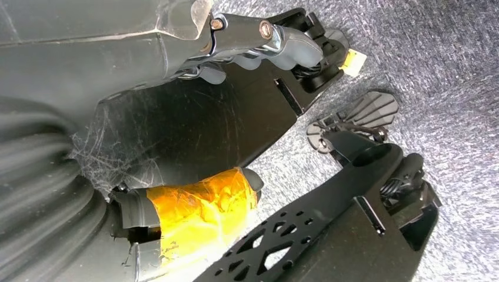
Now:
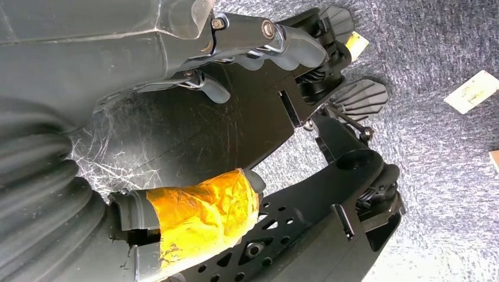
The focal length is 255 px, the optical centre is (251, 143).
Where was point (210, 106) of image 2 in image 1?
[205, 92]
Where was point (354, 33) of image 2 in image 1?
[350, 51]
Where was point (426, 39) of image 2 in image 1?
[423, 43]
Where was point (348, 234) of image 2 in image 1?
[379, 230]
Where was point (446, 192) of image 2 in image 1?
[491, 199]
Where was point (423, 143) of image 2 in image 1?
[449, 147]
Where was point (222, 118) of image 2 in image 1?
[218, 104]
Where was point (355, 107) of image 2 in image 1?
[366, 121]
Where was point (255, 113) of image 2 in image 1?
[252, 99]
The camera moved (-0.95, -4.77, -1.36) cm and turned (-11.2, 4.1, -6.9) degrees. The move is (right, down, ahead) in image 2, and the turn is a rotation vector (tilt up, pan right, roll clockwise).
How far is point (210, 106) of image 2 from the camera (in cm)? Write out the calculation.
Same point in image 1: (205, 92)
Lens distortion: small
With the camera's turn undone = (205, 92) rotated by (11.2, -4.1, 6.9) degrees = (192, 29)
Parallax in y = 29 − 106 = -77 px
Pixels from centre = 29 − 143 = -114 px
Depth = (focal length × move down − pixels from centre × move ahead) / parallax = (255 × (-4.77) − (-114) × (-1.36)) / (-77) = (-1216.35 − 155.04) / (-77) = -1371.39 / (-77) = 17.8 cm
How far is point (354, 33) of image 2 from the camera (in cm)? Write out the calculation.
Same point in image 1: (350, 51)
Lens distortion: small
With the camera's turn undone = (350, 51) rotated by (11.2, -4.1, 6.9) degrees = (351, 6)
Parallax in y = 6 − 33 = -27 px
Pixels from centre = 6 − 143 = -137 px
Depth = (focal length × move down − pixels from centre × move ahead) / parallax = (255 × (-4.77) − (-137) × (-1.36)) / (-27) = (-1216.35 − 186.32) / (-27) = -1402.67 / (-27) = 52.0 cm
